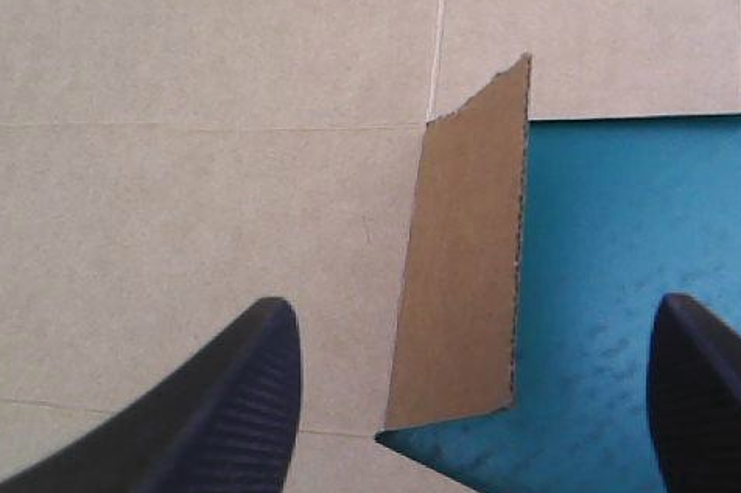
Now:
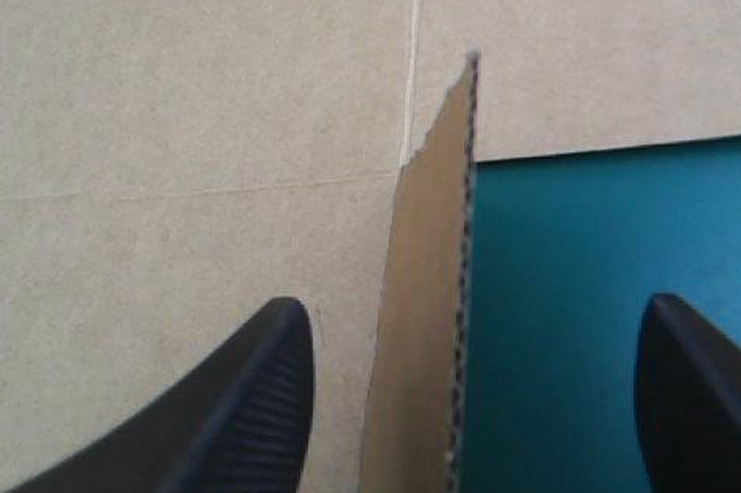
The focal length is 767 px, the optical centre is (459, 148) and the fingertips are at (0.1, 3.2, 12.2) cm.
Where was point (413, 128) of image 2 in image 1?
[437, 94]
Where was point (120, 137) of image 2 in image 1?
[194, 81]
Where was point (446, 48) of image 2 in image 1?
[463, 37]
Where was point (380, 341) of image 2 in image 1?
[413, 240]
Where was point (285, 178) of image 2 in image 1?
[336, 122]
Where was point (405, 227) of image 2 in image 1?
[438, 166]
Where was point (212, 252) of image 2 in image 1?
[278, 173]
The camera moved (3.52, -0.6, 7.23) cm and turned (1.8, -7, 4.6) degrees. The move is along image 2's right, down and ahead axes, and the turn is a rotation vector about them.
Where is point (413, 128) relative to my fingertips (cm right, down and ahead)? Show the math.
Same point in image 1: (437, 94)
Lens distortion: small
With the camera's turn undone = (437, 94) rotated by (-1.8, 7, -4.6) degrees = (527, 116)
Disparity in x = 527 - 413 = 114 px
Pixels from centre = 527 - 459 = 68 px
Depth = (focal length · move right - pixels from centre · move ahead) / disparity = (767 · 3.52 - 68 · 7.23) / 114 = (2699.84 - 491.64) / 114 = 2208.2 / 114 = 19.4 cm
Right of the camera = (x - centre x) · depth / focal length = (413 - 459) · 19.4 / 767 = -1.2 cm
Down from the camera = (y - centre y) · depth / focal length = (128 - 148) · 19.4 / 767 = -0.5 cm
Offset = (right, down, depth) - fingertips = (-1.2, -0.5, 19.4) - (0.1, 3.2, 12.2) = (-1.3, -3.7, 7.2) cm
Between the fingers? no
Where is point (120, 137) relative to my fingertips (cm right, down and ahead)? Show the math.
Same point in image 1: (194, 81)
Lens distortion: small
With the camera's turn undone = (194, 81) rotated by (-1.8, 7, -4.6) degrees = (292, 124)
Disparity in x = 292 - 120 = 172 px
Pixels from centre = 292 - 459 = -167 px
Depth = (focal length · move right - pixels from centre · move ahead) / disparity = (767 · 3.52 - (-167) · 7.23) / 172 = (2699.84 - (-1207.41)) / 172 = 3907.25 / 172 = 22.7 cm
Right of the camera = (x - centre x) · depth / focal length = (120 - 459) · 22.7 / 767 = -10.0 cm
Down from the camera = (y - centre y) · depth / focal length = (137 - 148) · 22.7 / 767 = -0.3 cm
Offset = (right, down, depth) - fingertips = (-10.0, -0.3, 22.7) - (0.1, 3.2, 12.2) = (-10.1, -3.5, 10.5) cm
Between the fingers? no
